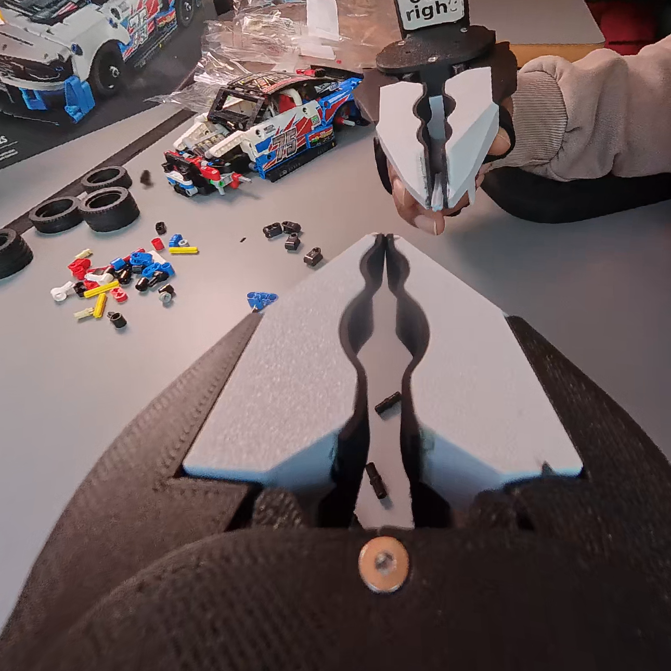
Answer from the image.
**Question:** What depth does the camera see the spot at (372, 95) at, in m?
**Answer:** 0.222 meters or so.

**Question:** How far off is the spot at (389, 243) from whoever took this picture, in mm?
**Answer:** Estimated at 123 millimeters.

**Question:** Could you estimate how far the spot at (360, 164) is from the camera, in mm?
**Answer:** 419 millimeters or so.

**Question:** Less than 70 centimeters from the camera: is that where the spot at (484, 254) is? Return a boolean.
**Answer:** True

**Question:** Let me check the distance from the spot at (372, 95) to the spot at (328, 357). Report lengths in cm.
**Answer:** Best guess: 19.7 centimeters.

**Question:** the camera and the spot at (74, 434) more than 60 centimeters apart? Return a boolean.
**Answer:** False

